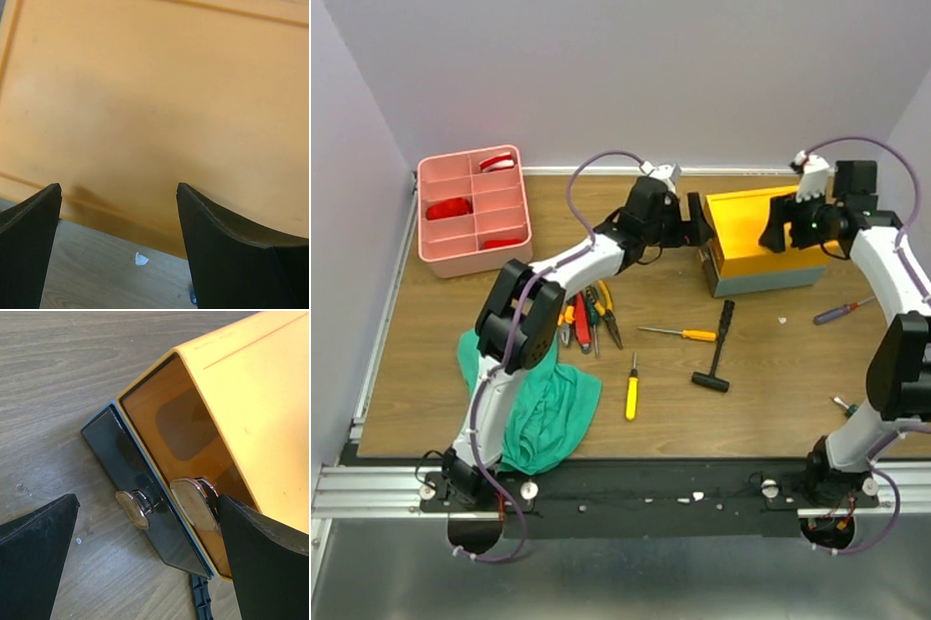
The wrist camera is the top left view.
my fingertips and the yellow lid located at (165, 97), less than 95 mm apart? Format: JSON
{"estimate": true}

